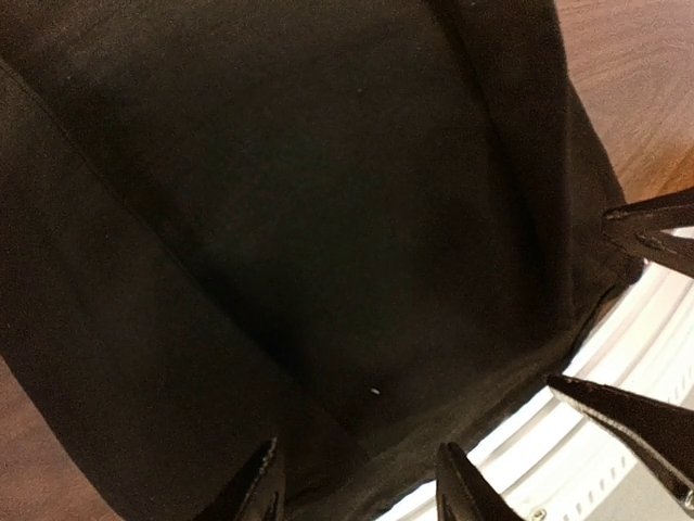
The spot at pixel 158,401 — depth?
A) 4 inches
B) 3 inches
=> A)
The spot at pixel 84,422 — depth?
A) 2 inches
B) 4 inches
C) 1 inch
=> B)
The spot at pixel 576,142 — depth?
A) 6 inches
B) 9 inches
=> A)
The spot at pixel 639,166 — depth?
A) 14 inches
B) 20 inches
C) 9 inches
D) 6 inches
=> D)
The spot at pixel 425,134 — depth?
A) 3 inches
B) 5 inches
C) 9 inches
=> B)
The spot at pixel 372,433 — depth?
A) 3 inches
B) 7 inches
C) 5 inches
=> C)
